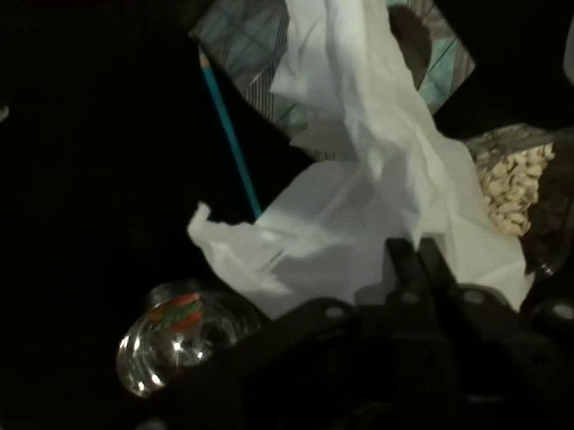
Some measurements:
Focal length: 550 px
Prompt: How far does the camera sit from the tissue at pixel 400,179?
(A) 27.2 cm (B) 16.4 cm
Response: B

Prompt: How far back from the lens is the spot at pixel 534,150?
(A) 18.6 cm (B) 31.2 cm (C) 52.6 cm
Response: C

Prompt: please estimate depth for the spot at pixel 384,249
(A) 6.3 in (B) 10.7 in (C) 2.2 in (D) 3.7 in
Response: A

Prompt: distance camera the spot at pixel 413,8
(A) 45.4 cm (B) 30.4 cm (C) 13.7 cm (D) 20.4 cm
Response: B

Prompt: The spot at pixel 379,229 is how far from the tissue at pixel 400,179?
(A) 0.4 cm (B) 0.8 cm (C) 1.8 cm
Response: C

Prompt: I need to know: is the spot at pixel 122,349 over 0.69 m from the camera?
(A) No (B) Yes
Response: A

